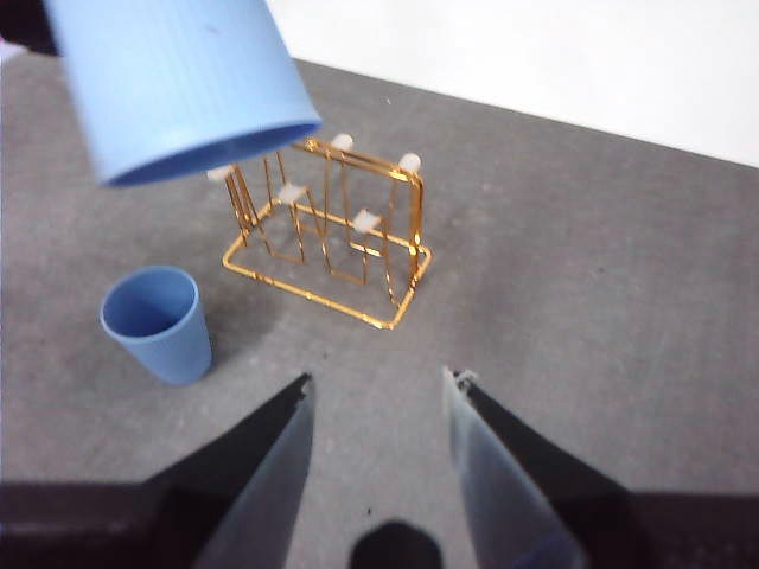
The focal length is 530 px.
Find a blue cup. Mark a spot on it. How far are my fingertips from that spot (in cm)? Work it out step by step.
Where the fingertips would meet: at (393, 411), depth ≈ 12.3 cm
Blue cup: at (151, 311), depth ≈ 52.3 cm
Ahead = object depth - fingertip depth = 52.3 - 12.3 = 40.0 cm
Right of the fingertips ≈ -23.3 cm
Down from the fingertips ≈ -0.2 cm
Straight-line distance = √(ahead² + right² + down²) = √(40.0² + (-23.3)² + (-0.2)²) = 46.3 cm
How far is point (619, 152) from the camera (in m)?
0.776
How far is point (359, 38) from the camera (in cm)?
85.1
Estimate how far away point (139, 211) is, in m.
0.686
